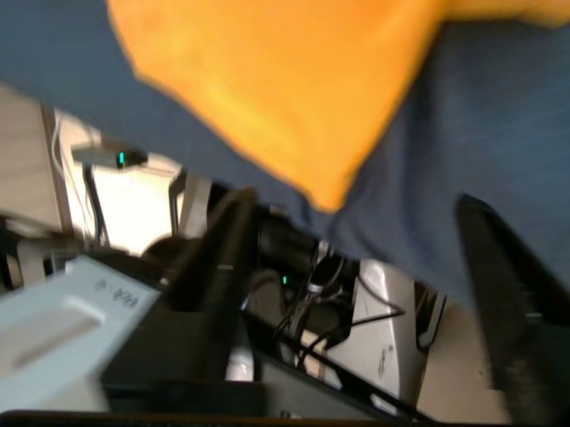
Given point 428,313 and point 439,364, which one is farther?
point 439,364

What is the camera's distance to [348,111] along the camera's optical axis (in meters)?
0.16

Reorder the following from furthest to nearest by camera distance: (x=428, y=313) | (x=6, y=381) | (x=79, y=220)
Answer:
(x=79, y=220), (x=428, y=313), (x=6, y=381)

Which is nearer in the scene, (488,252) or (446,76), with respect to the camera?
(488,252)

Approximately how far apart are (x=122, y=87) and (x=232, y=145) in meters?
0.10

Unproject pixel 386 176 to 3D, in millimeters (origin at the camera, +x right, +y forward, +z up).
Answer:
(48, 179, 18)

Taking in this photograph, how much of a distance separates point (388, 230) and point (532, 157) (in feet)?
0.28

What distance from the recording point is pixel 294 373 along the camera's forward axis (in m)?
0.32

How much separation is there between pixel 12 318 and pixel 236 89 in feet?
1.08

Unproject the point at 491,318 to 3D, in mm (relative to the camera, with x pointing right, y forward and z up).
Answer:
(49, 86, -25)

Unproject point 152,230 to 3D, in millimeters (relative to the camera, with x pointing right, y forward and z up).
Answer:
(-439, 1313, -57)

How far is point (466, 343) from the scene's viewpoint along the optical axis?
0.78 meters

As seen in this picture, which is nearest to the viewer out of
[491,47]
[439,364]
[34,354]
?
[491,47]

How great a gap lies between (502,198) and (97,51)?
0.918 ft

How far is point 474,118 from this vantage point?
0.462 feet

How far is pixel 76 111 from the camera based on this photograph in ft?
1.16

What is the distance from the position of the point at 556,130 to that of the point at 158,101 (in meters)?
0.24

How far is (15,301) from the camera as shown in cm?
39.7

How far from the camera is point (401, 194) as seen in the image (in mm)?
180

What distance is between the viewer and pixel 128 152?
115.5 cm

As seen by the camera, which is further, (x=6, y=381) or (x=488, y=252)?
(x=6, y=381)

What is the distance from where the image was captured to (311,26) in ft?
0.51

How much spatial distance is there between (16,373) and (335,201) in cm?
29.3
